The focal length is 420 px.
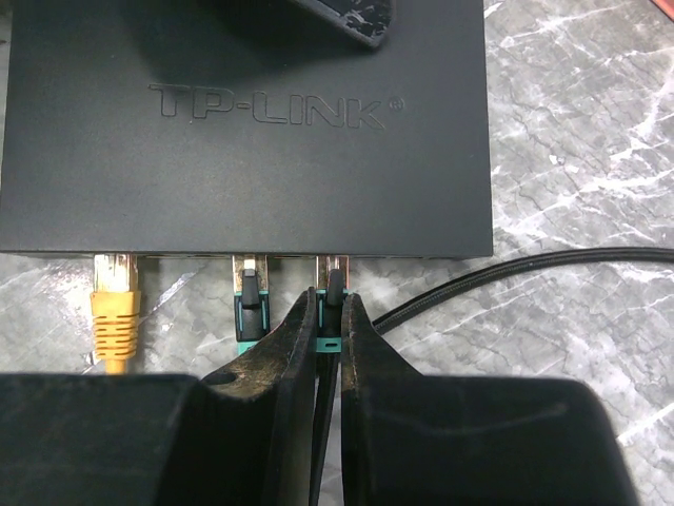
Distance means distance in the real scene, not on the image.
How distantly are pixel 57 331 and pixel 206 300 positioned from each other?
0.051 m

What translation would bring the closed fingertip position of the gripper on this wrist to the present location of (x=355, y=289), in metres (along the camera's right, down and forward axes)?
(0.009, -0.003, 0.014)

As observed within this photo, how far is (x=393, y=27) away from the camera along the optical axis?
0.149 m

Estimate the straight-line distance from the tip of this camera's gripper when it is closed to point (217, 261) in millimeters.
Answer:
45

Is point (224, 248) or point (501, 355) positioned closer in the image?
point (224, 248)

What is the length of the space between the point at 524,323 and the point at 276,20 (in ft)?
0.504

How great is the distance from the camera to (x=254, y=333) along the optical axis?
0.473 feet

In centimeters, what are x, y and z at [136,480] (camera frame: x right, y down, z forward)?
(-1.5, 1.6, 2.9)

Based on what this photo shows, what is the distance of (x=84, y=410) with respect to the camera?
0.106 feet

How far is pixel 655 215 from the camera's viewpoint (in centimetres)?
19.5

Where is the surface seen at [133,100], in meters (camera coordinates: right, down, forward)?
(-0.068, -0.048, 0.132)

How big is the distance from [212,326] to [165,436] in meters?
0.127

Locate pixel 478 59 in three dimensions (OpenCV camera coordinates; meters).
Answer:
(0.050, -0.072, 0.154)

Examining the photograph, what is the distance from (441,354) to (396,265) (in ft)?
0.134

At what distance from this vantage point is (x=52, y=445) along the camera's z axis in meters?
0.031

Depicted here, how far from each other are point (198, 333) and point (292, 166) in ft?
0.229

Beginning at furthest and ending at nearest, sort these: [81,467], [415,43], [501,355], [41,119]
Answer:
[501,355]
[415,43]
[41,119]
[81,467]

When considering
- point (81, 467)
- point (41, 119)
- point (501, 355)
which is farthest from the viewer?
point (501, 355)

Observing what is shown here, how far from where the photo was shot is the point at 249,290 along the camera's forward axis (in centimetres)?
14.2

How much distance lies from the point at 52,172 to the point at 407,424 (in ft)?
0.453

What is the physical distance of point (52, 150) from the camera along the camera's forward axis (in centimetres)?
12.6

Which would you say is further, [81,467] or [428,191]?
[428,191]

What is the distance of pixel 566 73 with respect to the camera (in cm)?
19.2

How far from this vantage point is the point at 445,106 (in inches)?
5.91

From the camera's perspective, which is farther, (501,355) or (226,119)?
(501,355)

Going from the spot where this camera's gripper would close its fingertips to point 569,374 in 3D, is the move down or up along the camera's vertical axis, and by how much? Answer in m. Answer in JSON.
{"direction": "down", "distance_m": 0.035}

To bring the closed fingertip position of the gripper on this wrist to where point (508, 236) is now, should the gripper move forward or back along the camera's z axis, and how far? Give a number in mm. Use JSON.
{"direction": "forward", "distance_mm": 30}
